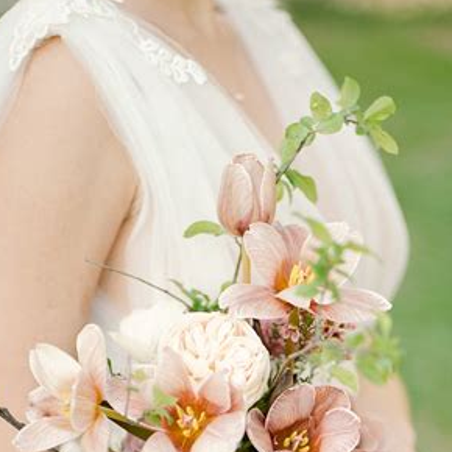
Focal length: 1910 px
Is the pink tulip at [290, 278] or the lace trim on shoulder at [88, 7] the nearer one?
The pink tulip is nearer the lens.
